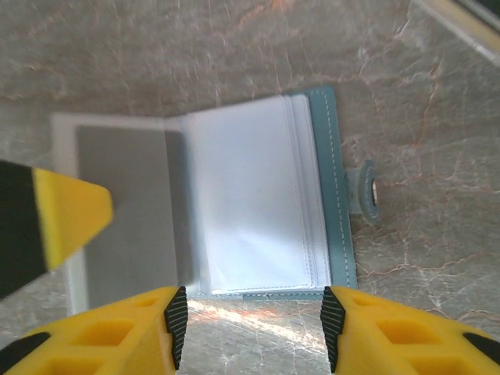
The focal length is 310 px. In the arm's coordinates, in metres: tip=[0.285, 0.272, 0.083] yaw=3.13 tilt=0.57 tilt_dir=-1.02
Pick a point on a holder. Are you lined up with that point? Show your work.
Holder: pixel (250, 194)
Where the gripper would land: (292, 260)
Error right in the picture ≈ -0.021 m
Error up in the picture ≈ 0.032 m
Picture right, in the arm's axes = (cos(yaw), sin(yaw)) = (cos(3.13), sin(3.13)) = (-1.000, 0.012)
Picture up, in the arm's axes = (-sin(yaw), cos(yaw)) = (-0.012, -1.000)
Move = error right × picture right + error up × picture up = -0.021 × (-1.000, 0.012) + 0.032 × (-0.012, -1.000) = (0.021, -0.032) m
New position = tip + move = (0.285, 0.272) + (0.021, -0.032) = (0.306, 0.240) m
Distance to move = √(0.021² + (-0.032)²) = 0.038 m
Lined up (within 0.02 m)? 0.038 ≥ 0.02, so no
